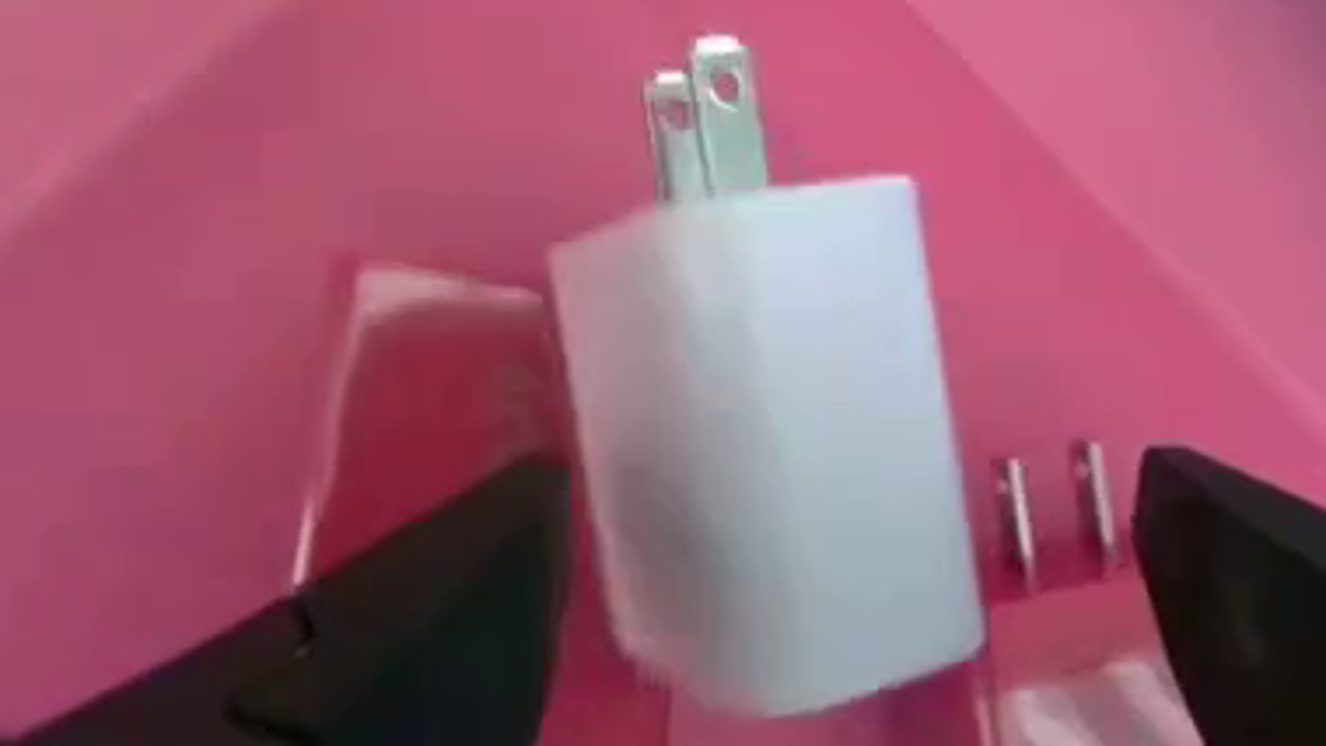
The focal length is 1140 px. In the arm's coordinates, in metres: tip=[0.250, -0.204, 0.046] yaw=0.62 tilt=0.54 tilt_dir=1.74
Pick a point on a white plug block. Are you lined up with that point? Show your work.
White plug block: pixel (746, 316)
Spot straight below the gripper: (872, 504)
Error right in the image ~ -0.014 m
Error up in the image ~ 0.016 m
Image right, in the arm's axes = (cos(yaw), sin(yaw)) = (cos(0.62), sin(0.62)) = (0.814, 0.581)
Image up, in the arm's axes = (-sin(yaw), cos(yaw)) = (-0.581, 0.814)
Move = error right * image right + error up * image up = -0.014 * (0.814, 0.581) + 0.016 * (-0.581, 0.814) = (-0.021, 0.005) m
Goal = tip + move = (0.250, -0.204) + (-0.021, 0.005) = (0.229, -0.199) m
Distance to move = sqrt((-0.021)**2 + 0.005**2) = 0.022 m
Lined up (within 0.02 m)? 0.022 >= 0.02, so no
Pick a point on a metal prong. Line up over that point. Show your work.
Metal prong: pixel (1012, 481)
Spot straight below the gripper: (872, 504)
Error right in the image ~ 0.044 m
Error up in the image ~ -0.001 m
Image right, in the arm's axes = (cos(yaw), sin(yaw)) = (cos(0.62), sin(0.62)) = (0.814, 0.581)
Image up, in the arm's axes = (-sin(yaw), cos(yaw)) = (-0.581, 0.814)
Move = error right * image right + error up * image up = 0.044 * (0.814, 0.581) + (-0.001) * (-0.581, 0.814) = (0.036, 0.025) m
Goal = tip + move = (0.250, -0.204) + (0.036, 0.025) = (0.286, -0.179) m
Distance to move = sqrt(0.036**2 + 0.025**2) = 0.044 m
Lined up before moving (within 0.02 m)? 0.044 >= 0.02, so no
